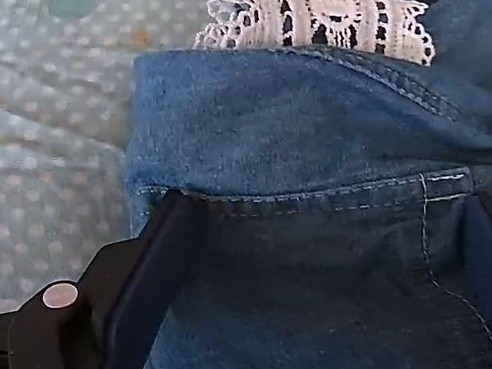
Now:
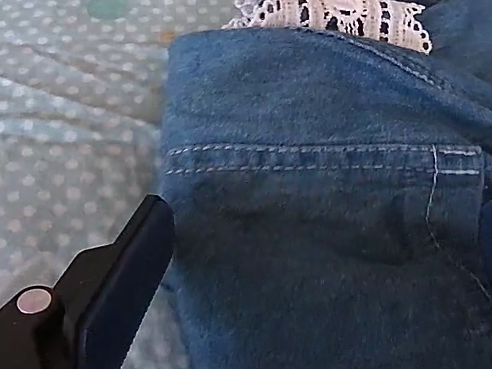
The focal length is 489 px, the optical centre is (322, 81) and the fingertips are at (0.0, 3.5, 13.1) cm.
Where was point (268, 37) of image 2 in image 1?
[243, 63]
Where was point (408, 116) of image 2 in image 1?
[398, 141]
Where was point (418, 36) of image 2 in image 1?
[420, 41]
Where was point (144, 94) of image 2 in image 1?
[112, 109]
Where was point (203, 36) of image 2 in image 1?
[170, 58]
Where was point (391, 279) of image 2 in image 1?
[383, 330]
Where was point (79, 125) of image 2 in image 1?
[40, 149]
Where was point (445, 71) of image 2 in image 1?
[443, 84]
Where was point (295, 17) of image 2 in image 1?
[276, 28]
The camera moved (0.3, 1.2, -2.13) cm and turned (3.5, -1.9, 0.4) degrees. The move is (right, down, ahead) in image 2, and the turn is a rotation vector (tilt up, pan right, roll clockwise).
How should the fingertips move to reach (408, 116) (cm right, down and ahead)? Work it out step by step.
In image 1: (398, 141)
Lens distortion: small
With the camera's turn undone = (398, 141) rotated by (-3.5, 1.9, -0.4) degrees = (416, 171)
Shift in y = 171 - 116 = 55 px
Pixels from centre = 171 - 81 = 90 px
Depth = (focal length * move down - pixels from centre * move ahead) / shift = (489 * 1.2 - 90 * (-2.13)) / 55 = (586.8 - (-191.7)) / 55 = 778.5 / 55 = 14.2 cm
Right of the camera = (x - centre x) * depth / focal length = (408 - 322) * 14.2 / 489 = 2.5 cm
Down from the camera = (y - centre y) * depth / focal length = (116 - 81) * 14.2 / 489 = 1.0 cm
Offset = (right, down, depth) - fingertips = (2.5, 1.0, 14.2) - (0.0, 3.5, 13.1) = (2.5, -2.5, 1.1) cm
If I closed now, would that point be between the fingertips? no
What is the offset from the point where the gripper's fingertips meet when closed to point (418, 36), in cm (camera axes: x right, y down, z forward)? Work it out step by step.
In image 1: (420, 41)
Lens distortion: small
With the camera's turn undone = (420, 41) rotated by (-3.5, 1.9, -0.4) degrees = (436, 70)
Shift in y = 70 - 36 = 34 px
Pixels from centre = 70 - 81 = -11 px
Depth = (focal length * move down - pixels from centre * move ahead) / shift = (489 * 1.2 - (-11) * (-2.13)) / 34 = (586.8 - 23.43) / 34 = 563.37 / 34 = 16.6 cm
Right of the camera = (x - centre x) * depth / focal length = (418 - 322) * 16.6 / 489 = 3.3 cm
Down from the camera = (y - centre y) * depth / focal length = (36 - 81) * 16.6 / 489 = -1.5 cm
Offset = (right, down, depth) - fingertips = (3.3, -1.5, 16.6) - (0.0, 3.5, 13.1) = (3.3, -5.0, 3.5) cm
If I closed now, would that point be between the fingertips? no
